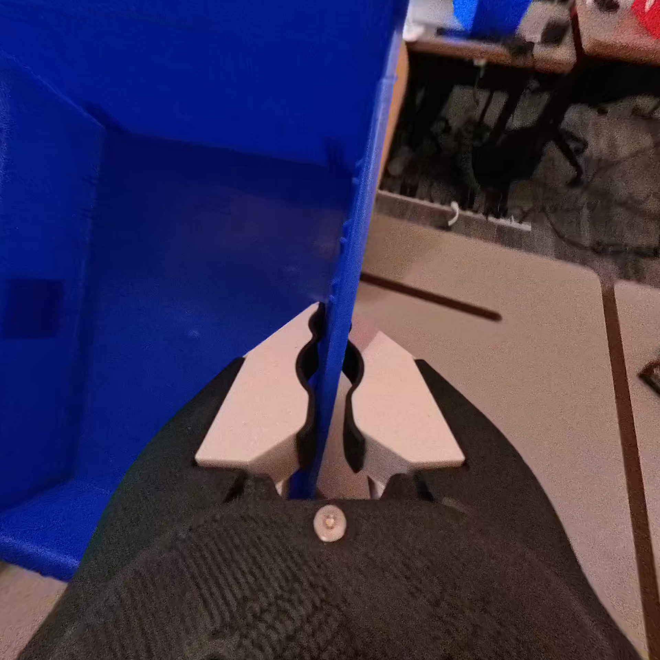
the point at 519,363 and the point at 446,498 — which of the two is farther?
the point at 519,363

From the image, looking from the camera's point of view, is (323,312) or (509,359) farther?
(509,359)

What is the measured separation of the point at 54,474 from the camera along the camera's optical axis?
0.716ft

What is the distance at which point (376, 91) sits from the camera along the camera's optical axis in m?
0.104

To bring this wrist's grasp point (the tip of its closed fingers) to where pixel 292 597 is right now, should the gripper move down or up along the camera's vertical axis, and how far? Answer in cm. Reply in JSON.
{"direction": "down", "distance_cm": 5.4}

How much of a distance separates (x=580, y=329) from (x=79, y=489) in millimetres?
633

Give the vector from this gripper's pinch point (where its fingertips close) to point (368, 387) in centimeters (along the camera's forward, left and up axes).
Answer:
(-6.9, -1.2, -3.2)

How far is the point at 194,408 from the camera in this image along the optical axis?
76 millimetres

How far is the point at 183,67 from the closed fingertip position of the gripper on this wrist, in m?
0.155

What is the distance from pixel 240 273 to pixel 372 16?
0.152 metres

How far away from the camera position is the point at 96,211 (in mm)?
217

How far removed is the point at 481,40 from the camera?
1.094 metres

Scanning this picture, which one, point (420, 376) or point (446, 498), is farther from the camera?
point (420, 376)

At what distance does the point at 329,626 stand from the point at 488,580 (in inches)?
1.00

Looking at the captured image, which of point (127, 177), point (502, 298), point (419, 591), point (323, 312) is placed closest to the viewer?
point (419, 591)

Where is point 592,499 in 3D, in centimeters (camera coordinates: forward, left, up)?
(31.5, -29.9, -19.4)

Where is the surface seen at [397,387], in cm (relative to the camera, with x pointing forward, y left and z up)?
(8.3, -2.0, -1.7)

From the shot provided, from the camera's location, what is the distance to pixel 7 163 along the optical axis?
166 millimetres

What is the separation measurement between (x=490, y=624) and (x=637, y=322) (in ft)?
2.030

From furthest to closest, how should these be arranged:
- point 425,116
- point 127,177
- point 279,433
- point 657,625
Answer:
point 425,116, point 657,625, point 127,177, point 279,433

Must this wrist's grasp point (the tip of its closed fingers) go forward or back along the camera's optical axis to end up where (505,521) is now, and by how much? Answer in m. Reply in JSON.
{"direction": "back", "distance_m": 0.099}

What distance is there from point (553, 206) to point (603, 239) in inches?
12.99

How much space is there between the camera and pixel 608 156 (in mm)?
1984

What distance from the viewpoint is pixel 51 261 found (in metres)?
0.198

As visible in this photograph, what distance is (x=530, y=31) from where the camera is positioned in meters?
1.128

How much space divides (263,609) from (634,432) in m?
0.520

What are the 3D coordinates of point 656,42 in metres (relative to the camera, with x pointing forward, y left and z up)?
(0.929, -1.094, 0.963)
